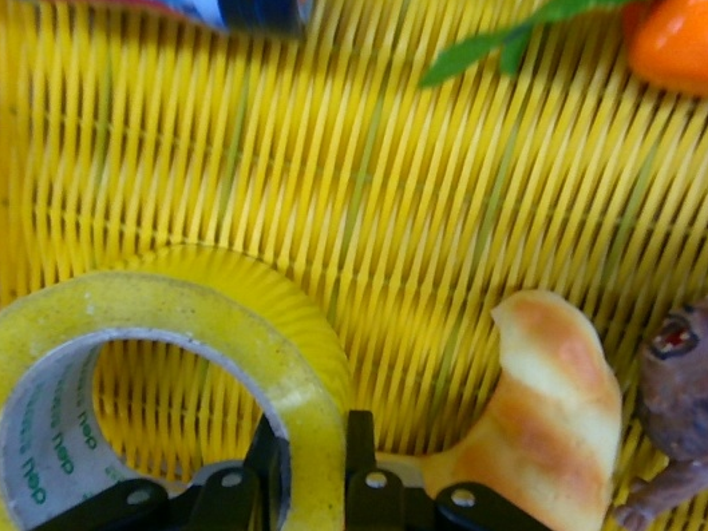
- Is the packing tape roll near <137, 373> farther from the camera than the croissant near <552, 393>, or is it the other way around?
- The packing tape roll is deeper.
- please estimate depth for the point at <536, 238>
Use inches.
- Roughly 6.8 inches.
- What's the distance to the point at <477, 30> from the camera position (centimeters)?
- It's 15.6 centimeters away.
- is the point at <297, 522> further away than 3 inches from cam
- yes
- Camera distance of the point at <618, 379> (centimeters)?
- 18.4 centimeters, roughly.
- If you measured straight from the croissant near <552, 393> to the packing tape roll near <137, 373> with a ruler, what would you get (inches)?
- ~5.9 inches
